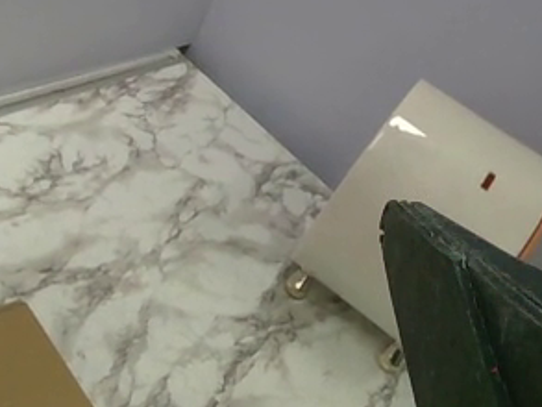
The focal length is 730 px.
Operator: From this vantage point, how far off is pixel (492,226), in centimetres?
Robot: I'd estimate 68 centimetres.
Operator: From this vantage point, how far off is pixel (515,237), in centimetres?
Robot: I'd estimate 67 centimetres.
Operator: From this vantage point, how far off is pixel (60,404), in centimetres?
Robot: I'd estimate 54 centimetres.
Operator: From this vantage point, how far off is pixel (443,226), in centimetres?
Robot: I'd estimate 13 centimetres.
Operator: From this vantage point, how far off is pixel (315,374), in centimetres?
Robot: I'd estimate 76 centimetres.
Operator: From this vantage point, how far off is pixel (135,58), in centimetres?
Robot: I'd estimate 101 centimetres.
